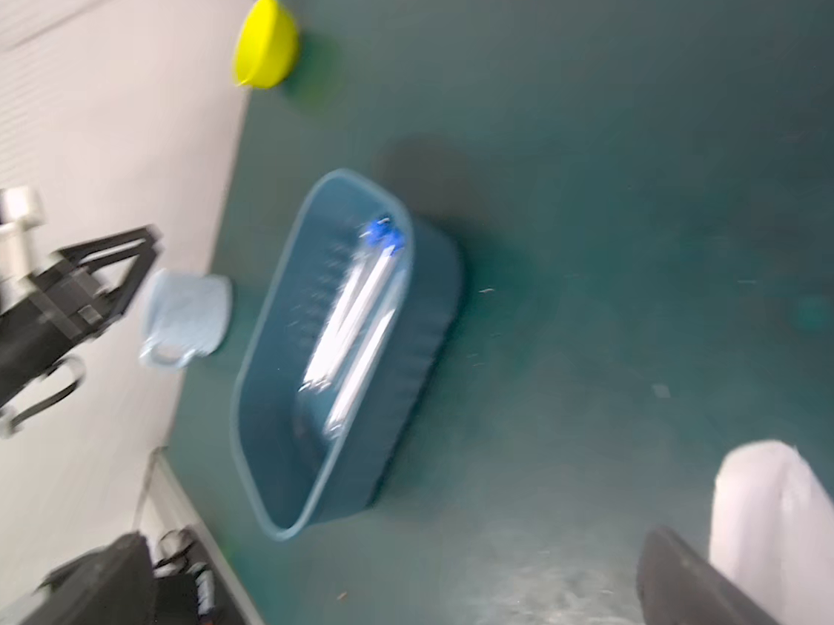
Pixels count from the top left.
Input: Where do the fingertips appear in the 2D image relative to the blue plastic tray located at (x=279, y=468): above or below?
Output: below
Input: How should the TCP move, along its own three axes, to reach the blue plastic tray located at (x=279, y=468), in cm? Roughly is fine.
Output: left by 9, down by 24, forward by 25
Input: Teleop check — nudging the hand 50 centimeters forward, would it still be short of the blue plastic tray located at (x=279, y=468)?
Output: nope
